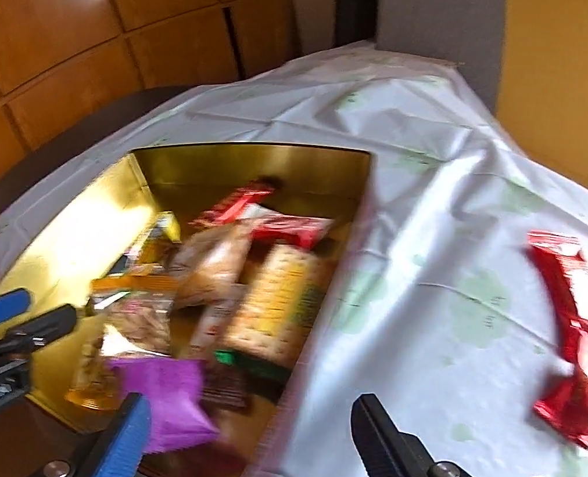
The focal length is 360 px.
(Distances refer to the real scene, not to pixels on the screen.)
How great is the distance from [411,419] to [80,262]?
32.2 cm

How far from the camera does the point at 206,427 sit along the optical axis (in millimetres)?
141

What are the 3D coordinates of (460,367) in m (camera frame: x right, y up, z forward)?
(0.105, -0.073, 0.193)

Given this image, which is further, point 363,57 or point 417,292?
point 363,57

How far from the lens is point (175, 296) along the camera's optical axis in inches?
8.56

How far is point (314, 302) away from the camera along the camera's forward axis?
0.203m

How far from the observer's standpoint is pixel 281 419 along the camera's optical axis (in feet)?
0.436

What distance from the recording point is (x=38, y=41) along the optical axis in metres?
0.622

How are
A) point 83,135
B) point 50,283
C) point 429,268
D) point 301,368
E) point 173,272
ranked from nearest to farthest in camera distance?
point 301,368 < point 173,272 < point 429,268 < point 50,283 < point 83,135

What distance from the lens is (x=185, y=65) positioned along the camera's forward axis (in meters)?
1.016

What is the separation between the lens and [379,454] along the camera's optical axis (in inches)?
3.28

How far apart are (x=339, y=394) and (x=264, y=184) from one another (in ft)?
0.707

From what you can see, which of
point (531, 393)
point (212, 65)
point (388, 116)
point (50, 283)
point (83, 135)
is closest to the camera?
point (531, 393)

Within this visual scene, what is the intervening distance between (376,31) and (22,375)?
1096 mm

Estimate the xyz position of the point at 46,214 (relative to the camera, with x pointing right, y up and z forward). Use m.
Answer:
(-0.337, 0.047, 0.411)

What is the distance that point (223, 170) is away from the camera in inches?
13.99

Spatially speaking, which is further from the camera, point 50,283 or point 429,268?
point 50,283

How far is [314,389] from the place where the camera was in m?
0.195

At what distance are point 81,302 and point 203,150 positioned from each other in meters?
0.188

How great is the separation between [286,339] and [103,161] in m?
0.469

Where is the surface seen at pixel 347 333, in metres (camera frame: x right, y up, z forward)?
(0.035, -0.060, 0.222)

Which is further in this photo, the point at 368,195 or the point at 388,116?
the point at 388,116

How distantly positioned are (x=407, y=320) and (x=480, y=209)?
0.148 metres
